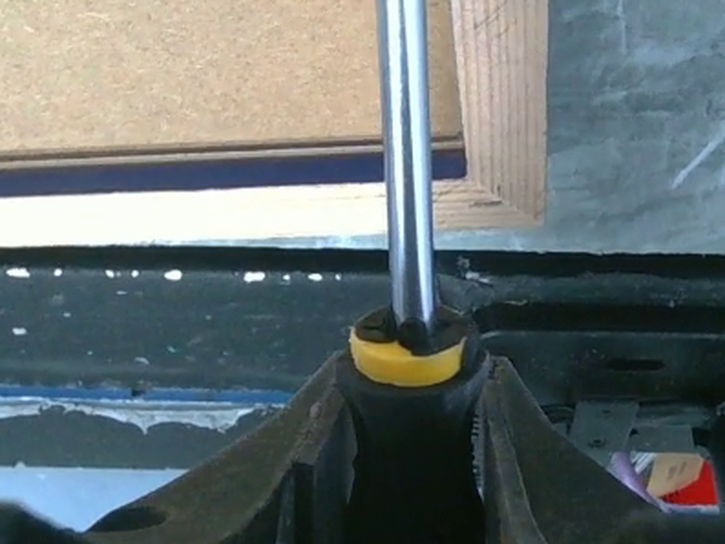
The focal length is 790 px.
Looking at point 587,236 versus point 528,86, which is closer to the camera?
point 528,86

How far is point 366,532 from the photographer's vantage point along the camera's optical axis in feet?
0.392

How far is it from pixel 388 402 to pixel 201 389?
0.151 metres

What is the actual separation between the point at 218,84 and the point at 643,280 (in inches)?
4.39

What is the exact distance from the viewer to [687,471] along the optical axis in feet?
0.862

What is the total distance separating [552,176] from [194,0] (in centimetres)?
7.9

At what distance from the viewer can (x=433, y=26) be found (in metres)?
0.138

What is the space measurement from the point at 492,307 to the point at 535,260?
20 mm

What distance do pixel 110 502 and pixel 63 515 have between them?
0.030m

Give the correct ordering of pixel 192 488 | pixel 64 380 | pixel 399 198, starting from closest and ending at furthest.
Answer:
pixel 192 488 < pixel 399 198 < pixel 64 380

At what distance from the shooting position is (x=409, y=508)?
0.118 metres

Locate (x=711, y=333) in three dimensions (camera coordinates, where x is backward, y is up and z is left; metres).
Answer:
(-0.197, -0.016, -0.091)

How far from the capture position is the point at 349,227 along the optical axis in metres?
0.177

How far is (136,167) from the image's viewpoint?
0.176 metres

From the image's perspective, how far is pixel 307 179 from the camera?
0.165 metres

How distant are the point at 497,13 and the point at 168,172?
0.261 ft

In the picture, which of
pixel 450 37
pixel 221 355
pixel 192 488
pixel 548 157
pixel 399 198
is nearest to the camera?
pixel 192 488

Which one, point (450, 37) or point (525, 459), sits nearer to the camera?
point (525, 459)

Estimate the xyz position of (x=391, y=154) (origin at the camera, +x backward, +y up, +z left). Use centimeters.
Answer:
(-11.0, 1.6, -0.4)

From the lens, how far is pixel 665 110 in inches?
5.91

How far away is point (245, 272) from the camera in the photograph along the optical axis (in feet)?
0.674

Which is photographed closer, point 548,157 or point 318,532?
point 318,532

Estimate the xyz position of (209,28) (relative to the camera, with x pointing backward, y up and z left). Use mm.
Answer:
(-148, 44, 27)
